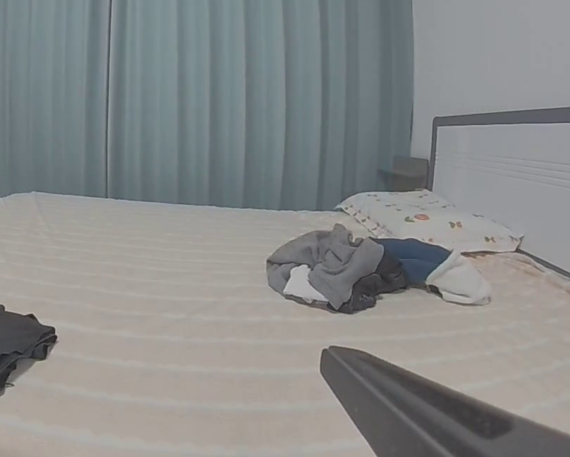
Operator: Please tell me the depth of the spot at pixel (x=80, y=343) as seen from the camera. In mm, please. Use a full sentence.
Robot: The spot at pixel (x=80, y=343) is at a depth of 496 millimetres.
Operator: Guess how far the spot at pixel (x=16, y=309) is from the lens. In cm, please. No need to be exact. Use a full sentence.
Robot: The z-distance from the camera to the spot at pixel (x=16, y=309) is 53 centimetres.
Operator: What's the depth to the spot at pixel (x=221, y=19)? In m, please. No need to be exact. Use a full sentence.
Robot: The z-distance from the camera to the spot at pixel (x=221, y=19) is 1.77 metres.
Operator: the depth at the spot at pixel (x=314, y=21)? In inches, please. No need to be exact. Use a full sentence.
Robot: Seen from the camera, the spot at pixel (x=314, y=21) lies at a depth of 72 inches.
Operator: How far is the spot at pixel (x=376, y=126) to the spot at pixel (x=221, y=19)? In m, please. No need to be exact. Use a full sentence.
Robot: The vector from the spot at pixel (x=376, y=126) to the spot at pixel (x=221, y=19) has a length of 1.02 metres.
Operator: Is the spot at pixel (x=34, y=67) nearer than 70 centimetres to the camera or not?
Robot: Nope.
